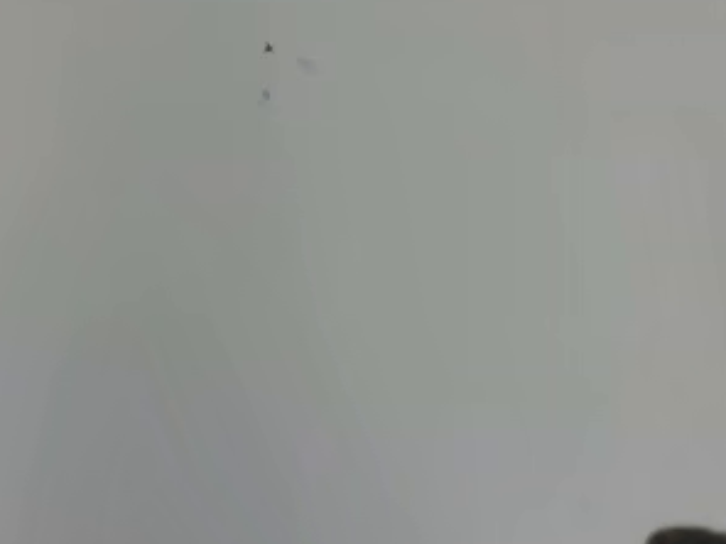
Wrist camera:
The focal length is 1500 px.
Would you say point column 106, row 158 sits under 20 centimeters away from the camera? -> No
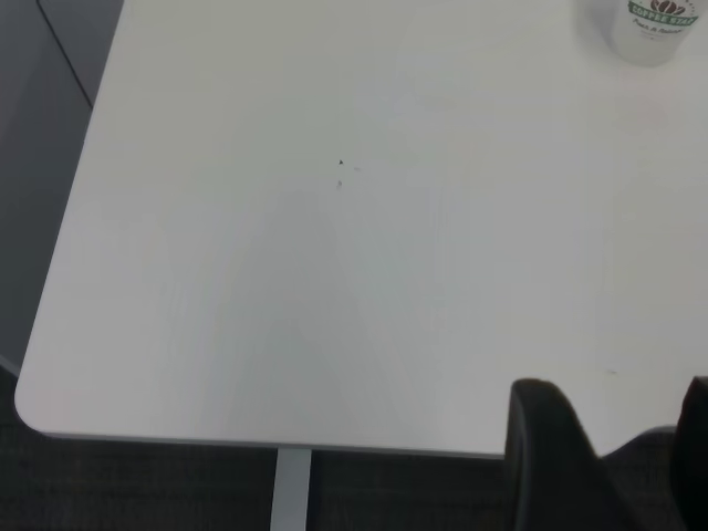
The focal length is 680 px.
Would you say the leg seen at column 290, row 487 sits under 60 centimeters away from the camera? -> No
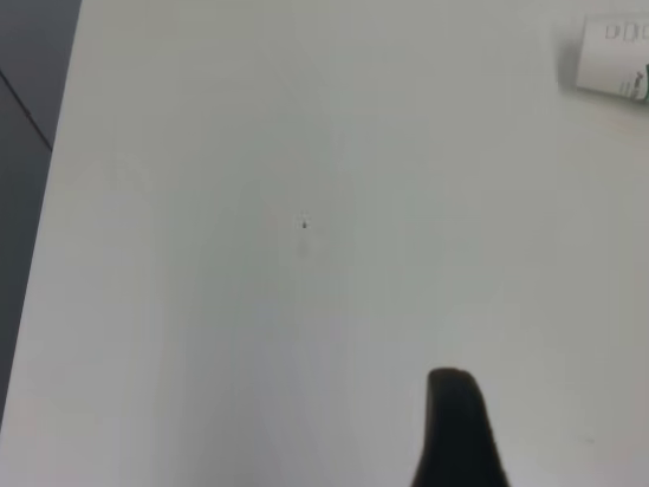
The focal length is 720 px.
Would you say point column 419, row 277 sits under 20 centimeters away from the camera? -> No
